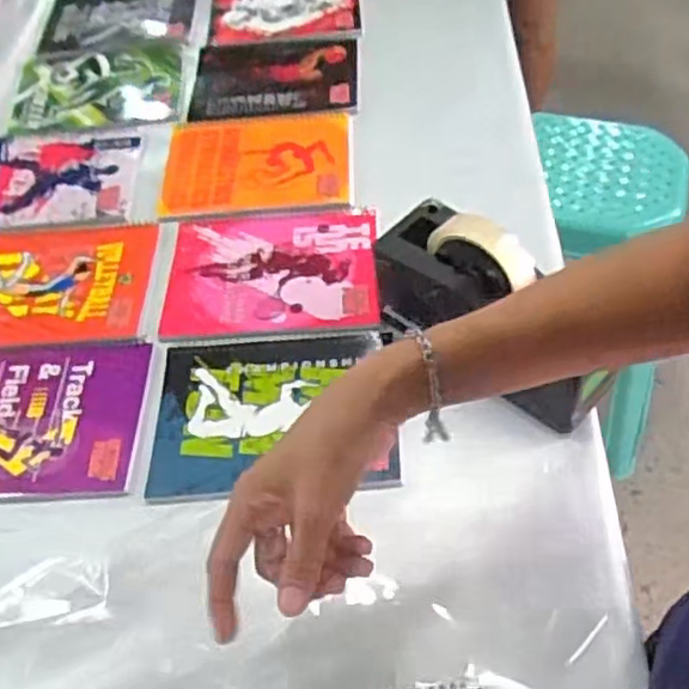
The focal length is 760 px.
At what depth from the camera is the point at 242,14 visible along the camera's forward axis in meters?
0.977

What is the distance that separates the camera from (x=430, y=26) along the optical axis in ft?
4.188

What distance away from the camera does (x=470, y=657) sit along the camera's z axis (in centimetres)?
48.3

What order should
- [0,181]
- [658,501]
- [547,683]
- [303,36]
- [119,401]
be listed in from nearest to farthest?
[547,683] < [119,401] < [0,181] < [303,36] < [658,501]

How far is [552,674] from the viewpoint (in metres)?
0.470

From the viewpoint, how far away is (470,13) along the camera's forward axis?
4.182 feet

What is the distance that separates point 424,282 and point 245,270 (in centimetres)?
19.7

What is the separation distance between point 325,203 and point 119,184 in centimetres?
21.4

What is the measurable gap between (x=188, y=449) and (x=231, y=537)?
0.202 metres

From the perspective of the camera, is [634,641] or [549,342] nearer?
[549,342]

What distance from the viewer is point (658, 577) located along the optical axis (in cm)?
126.6

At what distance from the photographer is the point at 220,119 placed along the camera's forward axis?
85.5 cm

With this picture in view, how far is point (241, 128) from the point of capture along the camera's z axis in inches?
32.95

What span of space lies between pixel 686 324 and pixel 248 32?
28.89 inches

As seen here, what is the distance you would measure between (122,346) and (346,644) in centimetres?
33.0

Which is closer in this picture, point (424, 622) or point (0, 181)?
point (424, 622)

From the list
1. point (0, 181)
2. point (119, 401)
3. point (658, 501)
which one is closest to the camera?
point (119, 401)

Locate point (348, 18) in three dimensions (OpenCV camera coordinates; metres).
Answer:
(0.008, -0.391, 0.943)

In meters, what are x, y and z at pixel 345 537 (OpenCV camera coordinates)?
(0.001, 0.109, 0.424)

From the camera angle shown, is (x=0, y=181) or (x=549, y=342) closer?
(x=549, y=342)

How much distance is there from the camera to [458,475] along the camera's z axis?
1.874ft

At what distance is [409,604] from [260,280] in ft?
1.074

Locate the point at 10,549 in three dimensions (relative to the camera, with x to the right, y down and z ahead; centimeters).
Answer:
(-24.4, 15.2, 57.0)
